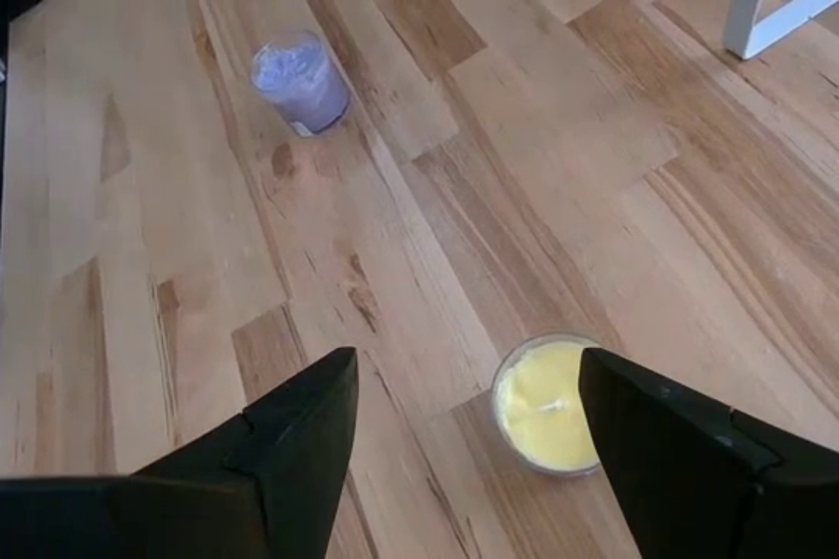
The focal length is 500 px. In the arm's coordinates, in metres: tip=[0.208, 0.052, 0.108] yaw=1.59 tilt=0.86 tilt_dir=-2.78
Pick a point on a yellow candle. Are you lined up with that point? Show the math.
Yellow candle: at (546, 407)
Going straight down, the gripper lands at: (550, 428)
Offset right in the picture ≈ -0.001 m
Offset up in the picture ≈ 0.008 m
Picture right, in the arm's axes = (cos(yaw), sin(yaw)) = (cos(1.59), sin(1.59)) = (-0.019, 1.000)
Picture up, in the arm's axes = (-sin(yaw), cos(yaw)) = (-1.000, -0.019)
Move = offset right · picture right + offset up · picture up = -0.001 · (-0.019, 1.000) + 0.008 · (-1.000, -0.019) = (-0.008, -0.001) m
Target = tip + move = (0.208, 0.052) + (-0.008, -0.001) = (0.200, 0.051) m
Distance to move = √((-0.008)² + (-0.001)²) = 0.008 m
Lined up (within 0.02 m)? 0.008 < 0.02, so yes
